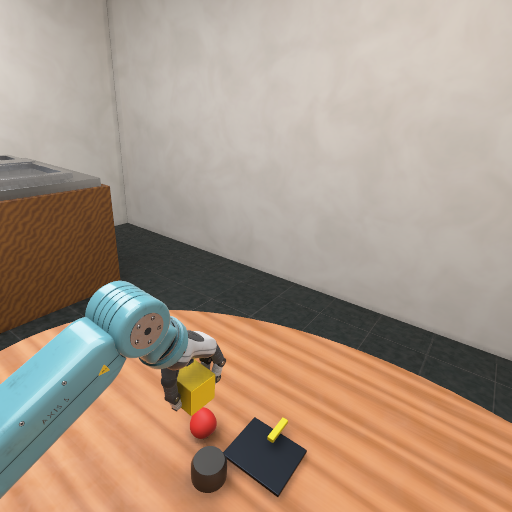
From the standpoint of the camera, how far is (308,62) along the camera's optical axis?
2397 millimetres

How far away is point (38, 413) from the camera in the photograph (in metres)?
0.29

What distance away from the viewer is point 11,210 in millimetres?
2026

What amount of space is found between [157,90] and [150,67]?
0.21 metres

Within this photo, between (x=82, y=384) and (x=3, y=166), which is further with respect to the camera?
(x=3, y=166)

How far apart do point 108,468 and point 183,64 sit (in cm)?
320.9

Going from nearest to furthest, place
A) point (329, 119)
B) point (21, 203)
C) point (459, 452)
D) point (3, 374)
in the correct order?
point (459, 452)
point (3, 374)
point (21, 203)
point (329, 119)

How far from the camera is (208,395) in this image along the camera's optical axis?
529 millimetres

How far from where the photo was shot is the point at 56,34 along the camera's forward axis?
308.3 cm

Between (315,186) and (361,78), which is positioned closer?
(361,78)

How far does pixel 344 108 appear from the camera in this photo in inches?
92.44

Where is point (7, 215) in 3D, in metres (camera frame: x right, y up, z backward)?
(-1.469, 0.239, -2.017)

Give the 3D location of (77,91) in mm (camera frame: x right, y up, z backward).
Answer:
(-1758, 1620, -3359)

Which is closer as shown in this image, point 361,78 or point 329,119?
point 361,78

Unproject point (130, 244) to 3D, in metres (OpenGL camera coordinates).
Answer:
(-1.333, 0.122, -3.622)

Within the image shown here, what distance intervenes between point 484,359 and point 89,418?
2.38 metres

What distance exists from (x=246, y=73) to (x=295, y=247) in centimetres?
145.0

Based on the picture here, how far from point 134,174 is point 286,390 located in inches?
142.48

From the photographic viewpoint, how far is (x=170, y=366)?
1.398ft

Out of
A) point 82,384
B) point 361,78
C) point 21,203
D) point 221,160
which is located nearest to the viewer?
point 82,384

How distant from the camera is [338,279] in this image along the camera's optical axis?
2.77m

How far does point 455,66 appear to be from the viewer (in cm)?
193.1

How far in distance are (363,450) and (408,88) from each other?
6.962 ft
